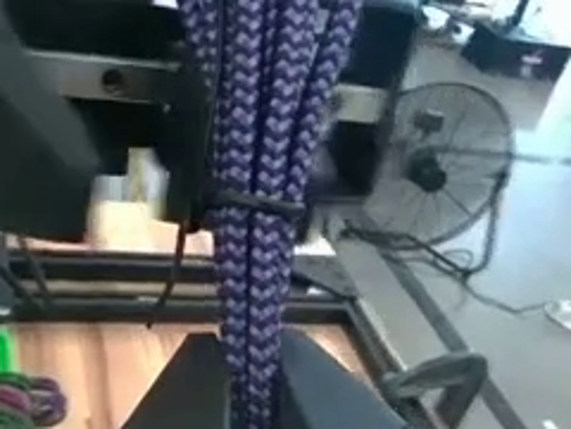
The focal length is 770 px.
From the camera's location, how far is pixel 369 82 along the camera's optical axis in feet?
0.713

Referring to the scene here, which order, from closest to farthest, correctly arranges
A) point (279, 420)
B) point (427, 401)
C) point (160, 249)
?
point (279, 420)
point (427, 401)
point (160, 249)

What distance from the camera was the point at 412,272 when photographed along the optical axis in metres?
2.527

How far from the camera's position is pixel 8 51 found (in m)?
0.125

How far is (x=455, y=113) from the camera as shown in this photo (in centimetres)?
246.9

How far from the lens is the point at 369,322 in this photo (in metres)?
0.712

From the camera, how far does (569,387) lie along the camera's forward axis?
88.88 inches

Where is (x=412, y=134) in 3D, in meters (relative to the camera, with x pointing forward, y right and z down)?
(2.420, 0.369, -0.237)

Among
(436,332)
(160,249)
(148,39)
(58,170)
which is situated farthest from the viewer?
(436,332)

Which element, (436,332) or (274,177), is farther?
(436,332)

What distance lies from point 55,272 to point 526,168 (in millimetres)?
3125

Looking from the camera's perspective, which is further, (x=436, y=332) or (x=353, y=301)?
(x=436, y=332)

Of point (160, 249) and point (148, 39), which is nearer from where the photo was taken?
point (148, 39)

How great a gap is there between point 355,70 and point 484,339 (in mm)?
2223

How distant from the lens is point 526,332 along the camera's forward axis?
2.427m

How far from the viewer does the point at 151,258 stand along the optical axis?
2.273 ft

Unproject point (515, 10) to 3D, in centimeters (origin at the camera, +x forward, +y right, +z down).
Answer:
(482.6, 131.4, -118.8)

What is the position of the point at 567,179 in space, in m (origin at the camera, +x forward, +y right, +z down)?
(3.522, 1.174, -0.143)

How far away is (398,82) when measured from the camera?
0.220 metres

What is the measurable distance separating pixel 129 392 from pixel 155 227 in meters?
0.213

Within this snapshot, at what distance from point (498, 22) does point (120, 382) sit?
450.4 centimetres

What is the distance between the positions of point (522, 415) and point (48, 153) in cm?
214.7

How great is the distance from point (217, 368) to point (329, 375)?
1.3 cm
